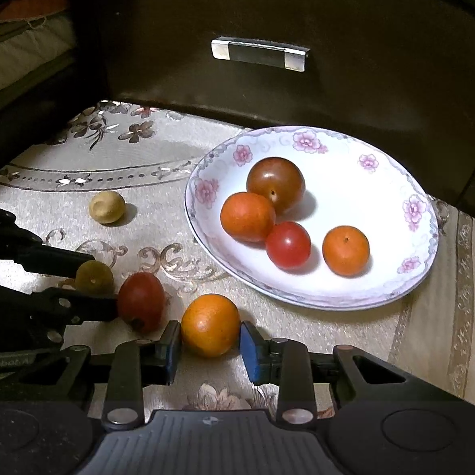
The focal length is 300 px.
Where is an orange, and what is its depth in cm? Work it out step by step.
Location: (210, 325)
Opposite edges: (210, 294), (210, 358)
Size in pixels = 358 - 294 = 64 px
True size ≈ 3.0 cm
Depth = focal length · true size / size in pixels = 300 · 3.0 / 64 = 14.1 cm
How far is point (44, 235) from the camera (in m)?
0.221
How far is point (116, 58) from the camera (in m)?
0.302
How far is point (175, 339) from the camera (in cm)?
12.1
